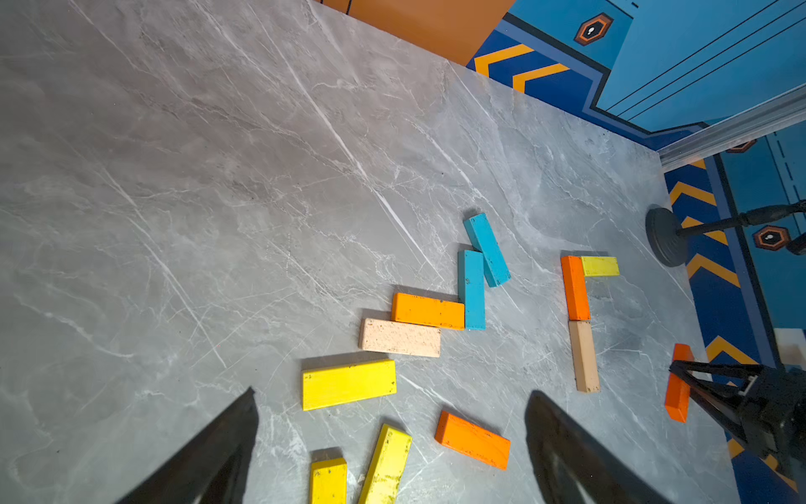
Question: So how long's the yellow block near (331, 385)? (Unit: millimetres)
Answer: 87

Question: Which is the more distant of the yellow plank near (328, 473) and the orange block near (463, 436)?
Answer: orange block

